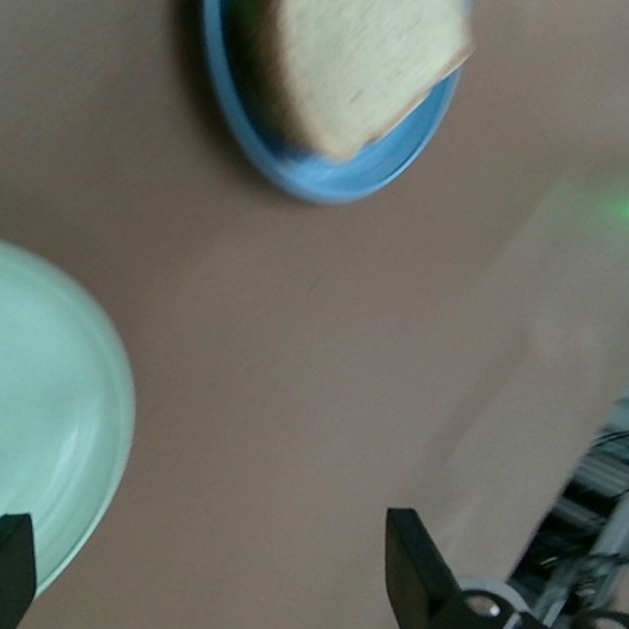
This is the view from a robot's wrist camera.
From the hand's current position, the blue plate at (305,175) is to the right.
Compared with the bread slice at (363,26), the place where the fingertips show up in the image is lower.
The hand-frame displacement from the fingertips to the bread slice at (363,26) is 2.7 inches to the right, 7.6 inches up and 6.5 inches forward.
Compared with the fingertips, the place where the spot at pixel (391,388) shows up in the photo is higher.
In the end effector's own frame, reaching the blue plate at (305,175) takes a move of 1.6 inches to the right, 4.7 inches up and 7.6 inches forward.
